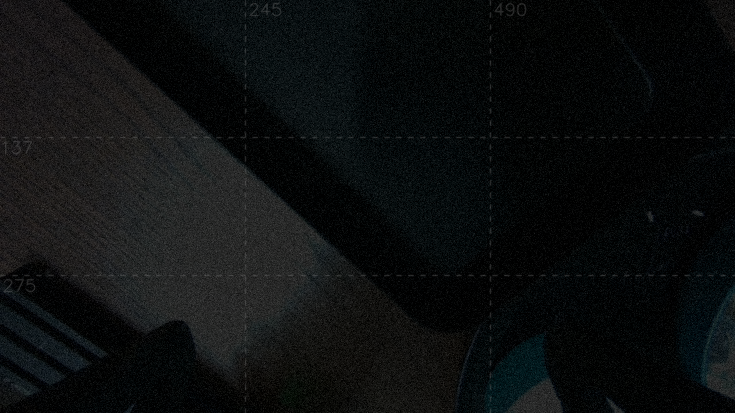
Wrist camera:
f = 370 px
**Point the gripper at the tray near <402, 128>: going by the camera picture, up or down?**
The answer is up.

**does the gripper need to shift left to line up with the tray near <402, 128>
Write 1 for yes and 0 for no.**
0

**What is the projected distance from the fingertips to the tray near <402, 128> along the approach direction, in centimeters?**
About 13.2 cm along the axis.

